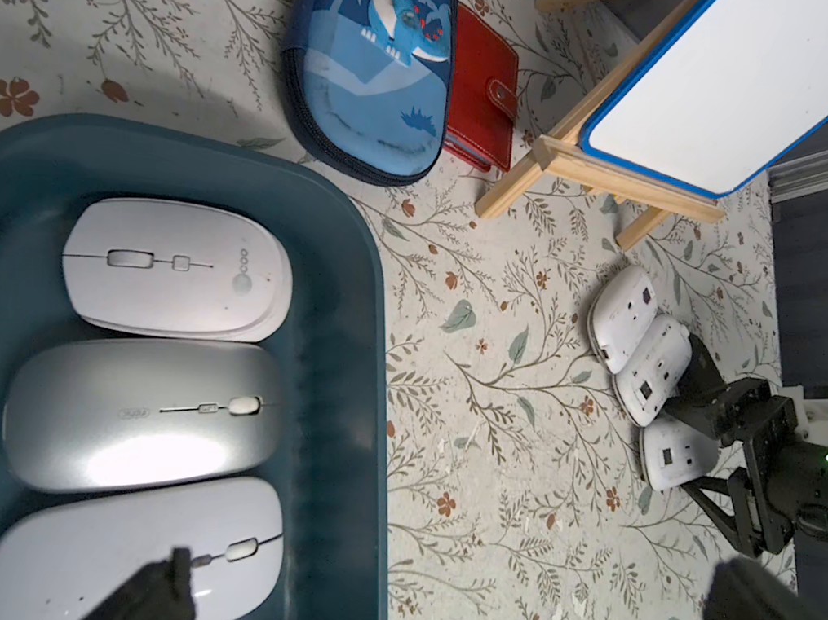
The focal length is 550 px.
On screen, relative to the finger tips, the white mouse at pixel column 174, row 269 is higher.
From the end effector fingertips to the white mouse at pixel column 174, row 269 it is 190 millimetres.
